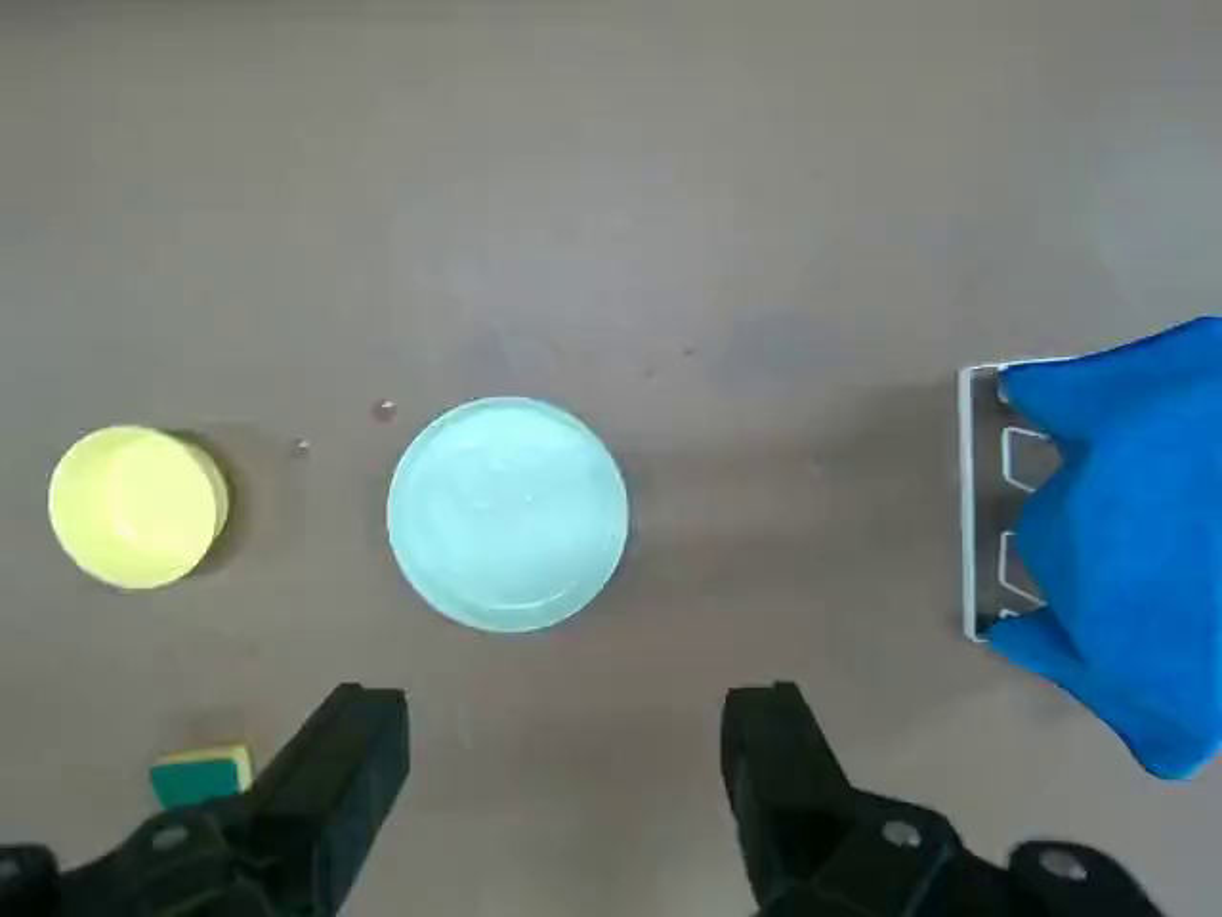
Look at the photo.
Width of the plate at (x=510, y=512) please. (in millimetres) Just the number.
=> 185
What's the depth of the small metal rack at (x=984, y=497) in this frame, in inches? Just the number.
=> 23.4
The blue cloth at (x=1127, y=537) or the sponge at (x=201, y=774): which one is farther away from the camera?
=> sponge
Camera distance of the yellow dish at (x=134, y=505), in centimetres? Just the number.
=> 57.0
